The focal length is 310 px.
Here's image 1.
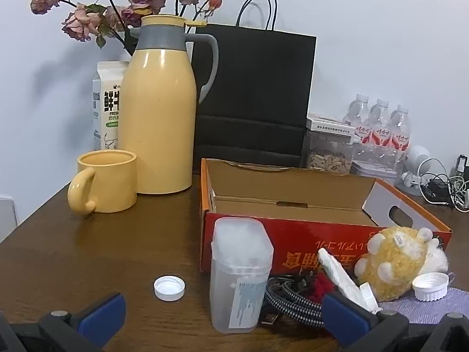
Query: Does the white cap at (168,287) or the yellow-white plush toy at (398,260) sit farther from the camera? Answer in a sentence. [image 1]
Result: Between the white cap at (168,287) and the yellow-white plush toy at (398,260), the object deeper in the scene is the white cap.
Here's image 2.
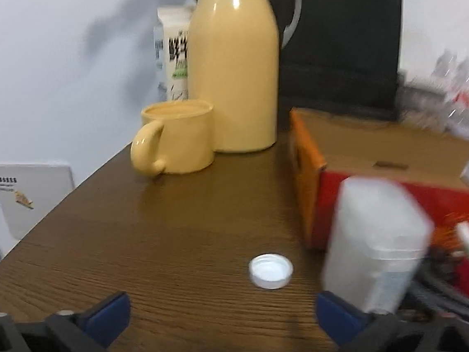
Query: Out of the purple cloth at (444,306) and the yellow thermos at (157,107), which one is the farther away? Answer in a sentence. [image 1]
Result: Of the purple cloth at (444,306) and the yellow thermos at (157,107), the one with the larger depth is the yellow thermos.
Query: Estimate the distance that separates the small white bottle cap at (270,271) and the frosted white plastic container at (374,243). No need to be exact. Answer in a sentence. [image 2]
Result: The small white bottle cap at (270,271) and the frosted white plastic container at (374,243) are 0.09 meters apart.
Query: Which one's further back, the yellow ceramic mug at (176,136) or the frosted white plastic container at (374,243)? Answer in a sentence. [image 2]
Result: Of the two, the yellow ceramic mug at (176,136) and the frosted white plastic container at (374,243), the farther is the yellow ceramic mug.
